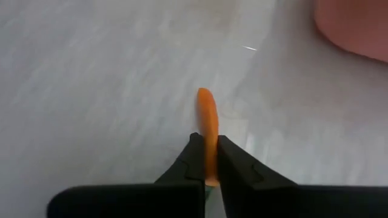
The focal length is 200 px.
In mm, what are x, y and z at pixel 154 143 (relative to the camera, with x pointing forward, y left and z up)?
(112, 23, -19)

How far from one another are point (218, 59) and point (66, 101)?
0.098 metres

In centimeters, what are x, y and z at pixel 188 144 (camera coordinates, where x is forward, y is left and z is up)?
(9.1, 0.3, -1.6)

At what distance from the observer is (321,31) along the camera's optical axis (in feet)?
0.455

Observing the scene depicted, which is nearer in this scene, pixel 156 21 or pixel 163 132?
pixel 163 132

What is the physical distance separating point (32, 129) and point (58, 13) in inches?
3.28

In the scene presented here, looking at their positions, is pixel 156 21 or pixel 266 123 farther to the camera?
pixel 156 21

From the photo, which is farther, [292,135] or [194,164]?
[292,135]

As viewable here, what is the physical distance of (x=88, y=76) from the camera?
0.403ft

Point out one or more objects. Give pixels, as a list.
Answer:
- carrot [208,130]

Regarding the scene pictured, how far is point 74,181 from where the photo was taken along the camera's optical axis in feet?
0.339

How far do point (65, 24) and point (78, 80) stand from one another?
4.6 centimetres

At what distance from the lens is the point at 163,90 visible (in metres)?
0.122

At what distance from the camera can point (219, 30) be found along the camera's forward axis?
5.46 inches

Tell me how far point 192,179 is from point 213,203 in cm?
4.9

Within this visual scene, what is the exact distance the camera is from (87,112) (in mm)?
116

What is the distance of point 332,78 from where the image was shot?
0.428ft

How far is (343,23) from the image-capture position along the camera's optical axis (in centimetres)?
12.0
